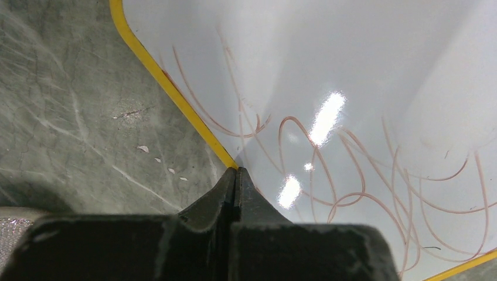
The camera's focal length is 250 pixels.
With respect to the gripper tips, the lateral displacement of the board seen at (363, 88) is 6.9 centimetres to the right.
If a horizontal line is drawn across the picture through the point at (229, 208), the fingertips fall above it.
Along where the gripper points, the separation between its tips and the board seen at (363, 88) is 2.9 centimetres.
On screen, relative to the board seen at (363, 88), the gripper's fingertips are lower.
